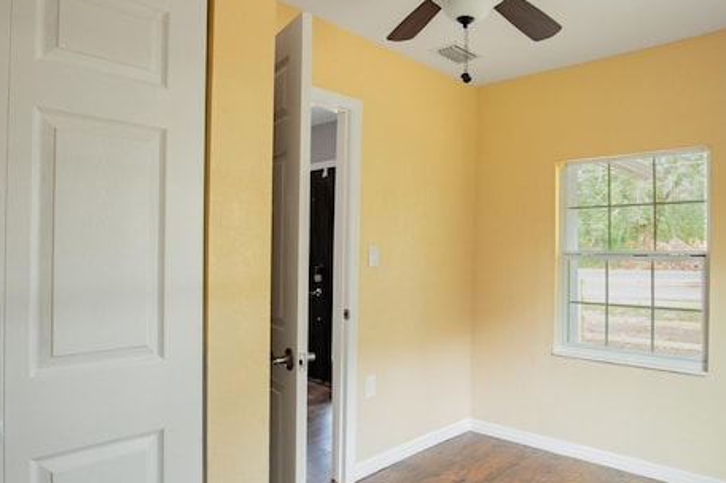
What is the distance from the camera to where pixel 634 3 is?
99.7 inches

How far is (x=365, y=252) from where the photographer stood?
309 centimetres

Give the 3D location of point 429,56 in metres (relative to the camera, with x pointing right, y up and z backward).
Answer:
(0.42, 1.16, -3.31)

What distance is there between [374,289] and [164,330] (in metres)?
1.81

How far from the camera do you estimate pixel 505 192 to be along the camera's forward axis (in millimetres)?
3703

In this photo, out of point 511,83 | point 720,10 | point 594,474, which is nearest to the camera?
point 720,10

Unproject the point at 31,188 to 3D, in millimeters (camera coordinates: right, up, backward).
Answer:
(-761, 120, -1256)

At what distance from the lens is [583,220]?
3.43 m

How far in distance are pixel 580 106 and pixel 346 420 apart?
2.43 m

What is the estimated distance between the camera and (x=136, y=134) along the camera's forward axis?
1.40 meters

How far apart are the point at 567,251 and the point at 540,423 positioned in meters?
1.17

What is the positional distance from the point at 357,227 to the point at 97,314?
182 cm

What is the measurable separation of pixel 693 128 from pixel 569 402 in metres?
1.82

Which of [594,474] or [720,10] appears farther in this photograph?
[594,474]

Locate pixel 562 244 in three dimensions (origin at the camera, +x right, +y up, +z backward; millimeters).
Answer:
(1340, -22, -3465)

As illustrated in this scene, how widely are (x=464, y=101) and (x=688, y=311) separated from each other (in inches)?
79.1

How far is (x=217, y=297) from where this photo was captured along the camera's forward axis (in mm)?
1529

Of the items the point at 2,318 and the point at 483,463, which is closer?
the point at 2,318

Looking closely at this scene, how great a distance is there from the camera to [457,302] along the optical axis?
12.2 feet

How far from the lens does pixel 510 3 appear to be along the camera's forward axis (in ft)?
6.61

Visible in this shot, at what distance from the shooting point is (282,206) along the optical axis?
1.85 meters

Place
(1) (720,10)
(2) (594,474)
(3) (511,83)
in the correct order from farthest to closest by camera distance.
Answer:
(3) (511,83)
(2) (594,474)
(1) (720,10)
